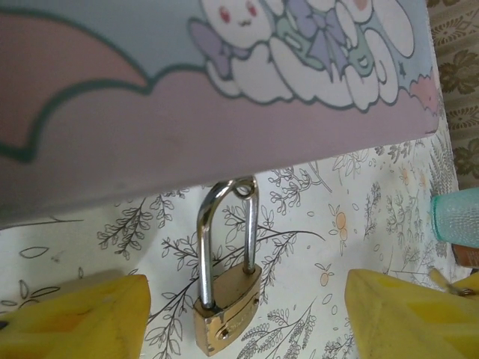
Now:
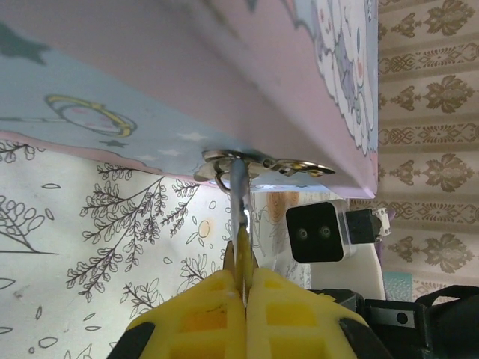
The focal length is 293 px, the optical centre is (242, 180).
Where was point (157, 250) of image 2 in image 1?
[190, 203]
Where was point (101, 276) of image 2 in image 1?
[134, 235]
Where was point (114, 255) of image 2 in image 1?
[142, 214]
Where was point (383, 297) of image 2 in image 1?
out of view
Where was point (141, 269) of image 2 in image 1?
[176, 224]
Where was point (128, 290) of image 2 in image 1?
[167, 245]
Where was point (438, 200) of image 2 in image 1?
out of view
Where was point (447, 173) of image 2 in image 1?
out of view
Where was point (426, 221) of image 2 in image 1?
out of view
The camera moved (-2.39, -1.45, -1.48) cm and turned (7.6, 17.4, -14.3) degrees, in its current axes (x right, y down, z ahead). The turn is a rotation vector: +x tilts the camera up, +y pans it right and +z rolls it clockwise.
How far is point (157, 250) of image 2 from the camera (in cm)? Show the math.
In image 1: (190, 203)
Lens distortion: small
Without the rotation = (190, 203) rotated by (-7.6, -17.4, 14.3) degrees = (79, 220)
Shift in x = 79 - 157 = -78 px
Pixels from centre = 79 - 242 = -163 px
Depth = (focal length * move right - pixels from centre * move ahead) / shift = (293 * (-2.39) - (-163) * (-1.48)) / (-78) = (-700.27 - 241.24) / (-78) = -941.51 / (-78) = 12.1 cm
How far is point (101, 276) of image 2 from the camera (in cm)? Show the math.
In image 1: (134, 235)
Lens distortion: small
Without the rotation = (134, 235) rotated by (-7.6, -17.4, 14.3) degrees = (-8, 243)
Shift in x = -8 - 101 = -109 px
Pixels from centre = -8 - 242 = -250 px
Depth = (focal length * move right - pixels from centre * move ahead) / shift = (293 * (-2.39) - (-250) * (-1.48)) / (-109) = (-700.27 - 370) / (-109) = -1070.27 / (-109) = 9.8 cm
